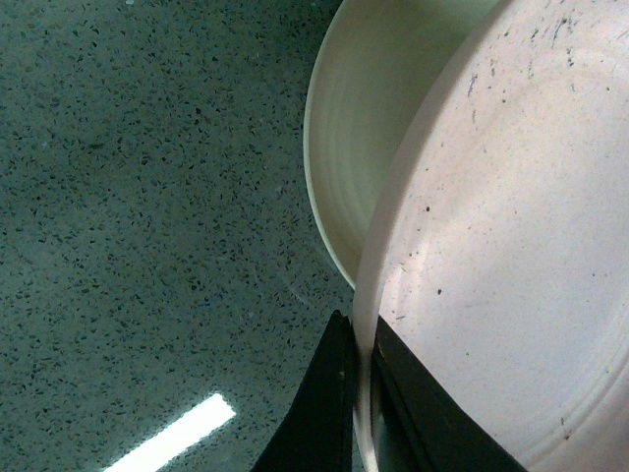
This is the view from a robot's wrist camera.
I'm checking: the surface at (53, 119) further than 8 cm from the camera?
yes

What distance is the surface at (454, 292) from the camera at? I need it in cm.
That's 11.9 cm.

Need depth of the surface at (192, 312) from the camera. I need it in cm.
Roughly 20.0 cm.

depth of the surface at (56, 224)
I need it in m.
The surface at (56, 224) sits about 0.180 m away.

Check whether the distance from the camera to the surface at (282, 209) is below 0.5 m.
yes

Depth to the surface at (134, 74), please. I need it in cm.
Its depth is about 17.9 cm.

